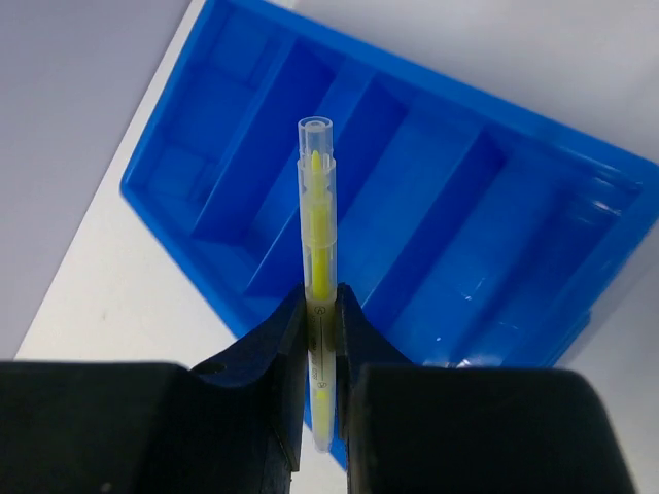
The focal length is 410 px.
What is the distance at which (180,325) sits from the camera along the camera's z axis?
0.42 m

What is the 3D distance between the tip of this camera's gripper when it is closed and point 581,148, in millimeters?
124

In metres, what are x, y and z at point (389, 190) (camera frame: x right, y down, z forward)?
(0.038, -0.039, 0.301)

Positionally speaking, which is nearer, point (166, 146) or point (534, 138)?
point (534, 138)

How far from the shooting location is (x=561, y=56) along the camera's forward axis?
25.6cm

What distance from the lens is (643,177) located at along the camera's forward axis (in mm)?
154

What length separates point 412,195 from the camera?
290mm

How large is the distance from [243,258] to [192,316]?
109mm

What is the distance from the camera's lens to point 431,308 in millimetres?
275

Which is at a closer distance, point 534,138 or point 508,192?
point 534,138

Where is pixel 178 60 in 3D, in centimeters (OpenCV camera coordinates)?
(-13.5, -15.5, 33.8)

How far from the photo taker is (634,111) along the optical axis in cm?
23.0

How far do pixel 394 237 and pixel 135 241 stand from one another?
34.6 centimetres

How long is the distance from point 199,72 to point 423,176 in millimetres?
214

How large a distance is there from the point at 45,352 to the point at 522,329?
2.085 ft

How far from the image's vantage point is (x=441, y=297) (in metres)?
0.27

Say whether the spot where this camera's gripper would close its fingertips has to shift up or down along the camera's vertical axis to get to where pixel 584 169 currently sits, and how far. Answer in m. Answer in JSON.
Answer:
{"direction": "up", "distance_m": 0.052}

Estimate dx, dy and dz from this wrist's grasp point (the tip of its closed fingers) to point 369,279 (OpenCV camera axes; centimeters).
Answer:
(2.9, 0.7, 15.4)

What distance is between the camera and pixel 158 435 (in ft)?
0.10

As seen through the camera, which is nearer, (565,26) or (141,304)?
(565,26)

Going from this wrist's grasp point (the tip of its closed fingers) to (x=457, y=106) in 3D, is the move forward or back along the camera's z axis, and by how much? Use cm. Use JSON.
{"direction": "forward", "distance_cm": 5.7}

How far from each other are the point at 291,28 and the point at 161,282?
30.8 centimetres

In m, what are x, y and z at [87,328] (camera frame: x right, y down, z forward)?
(-0.327, 0.110, 0.520)

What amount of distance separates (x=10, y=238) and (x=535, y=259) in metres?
0.61

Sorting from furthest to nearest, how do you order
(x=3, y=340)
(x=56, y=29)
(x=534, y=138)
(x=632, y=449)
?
(x=3, y=340), (x=56, y=29), (x=632, y=449), (x=534, y=138)

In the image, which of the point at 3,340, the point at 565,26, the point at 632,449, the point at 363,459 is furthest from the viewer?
the point at 3,340

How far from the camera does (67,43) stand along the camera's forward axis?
0.44 meters
